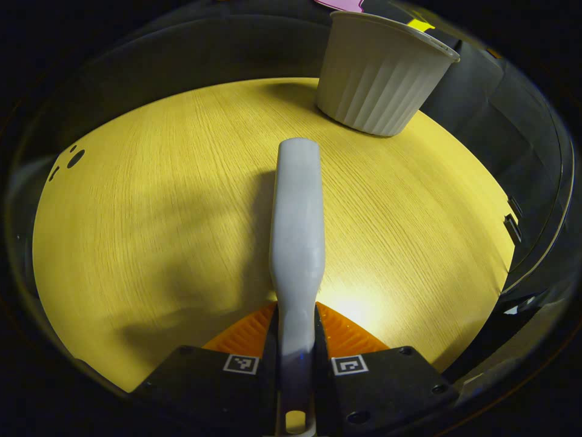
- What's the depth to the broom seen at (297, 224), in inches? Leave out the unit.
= 4.8
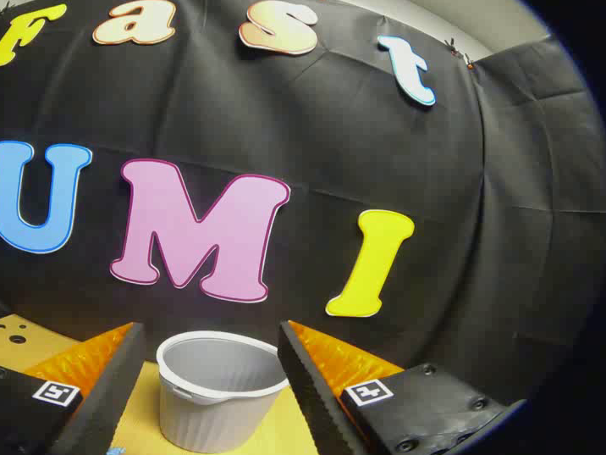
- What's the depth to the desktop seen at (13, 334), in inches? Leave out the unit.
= 14.7
